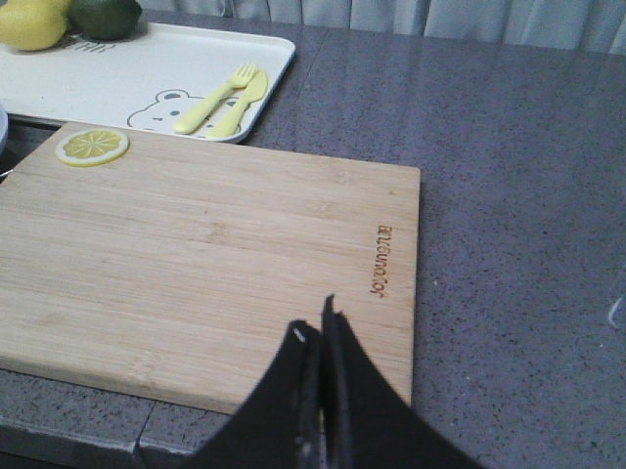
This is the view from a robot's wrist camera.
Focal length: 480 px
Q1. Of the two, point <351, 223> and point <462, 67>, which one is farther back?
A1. point <462, 67>

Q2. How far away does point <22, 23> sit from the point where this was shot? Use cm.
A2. 57.5

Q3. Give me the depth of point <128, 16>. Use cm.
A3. 62.4

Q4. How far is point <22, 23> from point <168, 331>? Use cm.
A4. 49.3

